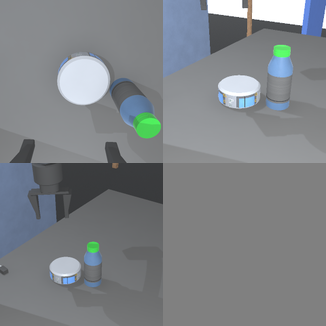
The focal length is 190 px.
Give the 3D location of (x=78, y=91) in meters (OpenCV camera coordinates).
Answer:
(-0.004, 0.016, 0.303)

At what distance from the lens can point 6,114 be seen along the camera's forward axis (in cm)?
34.8

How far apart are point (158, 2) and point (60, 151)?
0.324 meters

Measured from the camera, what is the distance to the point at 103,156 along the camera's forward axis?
1.319 feet

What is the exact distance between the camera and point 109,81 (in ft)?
0.996

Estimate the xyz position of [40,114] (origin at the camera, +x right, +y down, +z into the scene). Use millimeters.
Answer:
(-78, 63, 354)

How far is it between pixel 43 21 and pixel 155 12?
175mm

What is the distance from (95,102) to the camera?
0.353m

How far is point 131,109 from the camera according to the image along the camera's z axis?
10.11 inches

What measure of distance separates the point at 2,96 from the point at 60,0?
0.194 m

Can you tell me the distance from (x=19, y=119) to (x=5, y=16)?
0.613 feet

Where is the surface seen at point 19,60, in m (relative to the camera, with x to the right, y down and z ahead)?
(-0.105, -0.036, 0.312)

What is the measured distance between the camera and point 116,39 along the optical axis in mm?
313

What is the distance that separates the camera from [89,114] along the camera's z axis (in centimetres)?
36.1

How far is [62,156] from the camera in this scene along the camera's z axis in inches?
15.53

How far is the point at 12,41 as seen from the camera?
30.0cm
